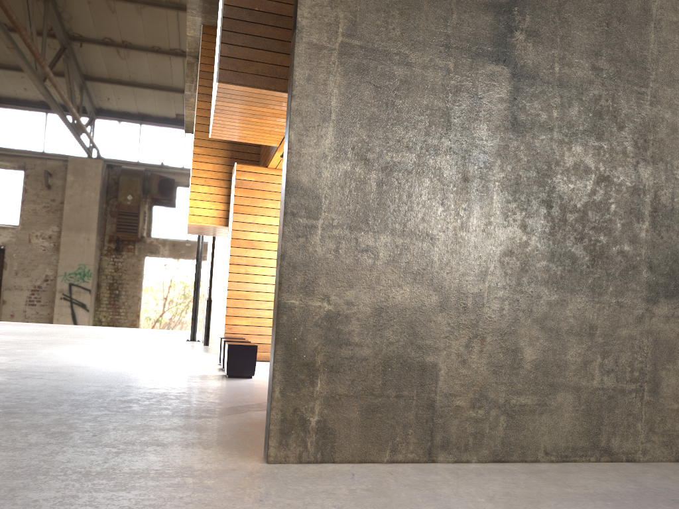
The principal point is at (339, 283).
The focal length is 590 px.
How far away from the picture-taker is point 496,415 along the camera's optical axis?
3386mm

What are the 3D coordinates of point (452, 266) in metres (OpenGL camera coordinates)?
(0.65, 0.10, -3.35)

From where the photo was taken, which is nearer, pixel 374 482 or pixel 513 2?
pixel 374 482

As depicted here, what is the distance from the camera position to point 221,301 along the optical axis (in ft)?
43.3

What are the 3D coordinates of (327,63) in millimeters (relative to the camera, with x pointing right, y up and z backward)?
(-67, 1207, -3212)

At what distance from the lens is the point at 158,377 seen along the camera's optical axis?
641cm

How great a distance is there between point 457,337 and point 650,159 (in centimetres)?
175

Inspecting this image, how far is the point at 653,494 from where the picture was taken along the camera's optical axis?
292cm

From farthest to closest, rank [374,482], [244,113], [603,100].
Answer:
[244,113]
[603,100]
[374,482]

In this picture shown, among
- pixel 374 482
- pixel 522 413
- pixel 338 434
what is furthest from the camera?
pixel 522 413

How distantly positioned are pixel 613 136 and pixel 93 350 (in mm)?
8206

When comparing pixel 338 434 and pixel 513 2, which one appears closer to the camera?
pixel 338 434

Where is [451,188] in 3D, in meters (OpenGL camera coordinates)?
(0.64, 0.55, -3.37)

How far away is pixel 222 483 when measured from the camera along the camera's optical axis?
266 centimetres

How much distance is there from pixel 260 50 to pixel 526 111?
11.4ft

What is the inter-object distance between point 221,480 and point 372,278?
1299mm

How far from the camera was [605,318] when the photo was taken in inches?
142

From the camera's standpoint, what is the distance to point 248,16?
604 centimetres

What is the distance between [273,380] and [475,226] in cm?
144

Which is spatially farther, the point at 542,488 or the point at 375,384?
the point at 375,384

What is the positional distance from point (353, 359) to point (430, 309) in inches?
20.8

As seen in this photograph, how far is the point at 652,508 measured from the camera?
2677 millimetres

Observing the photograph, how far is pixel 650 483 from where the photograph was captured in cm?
313
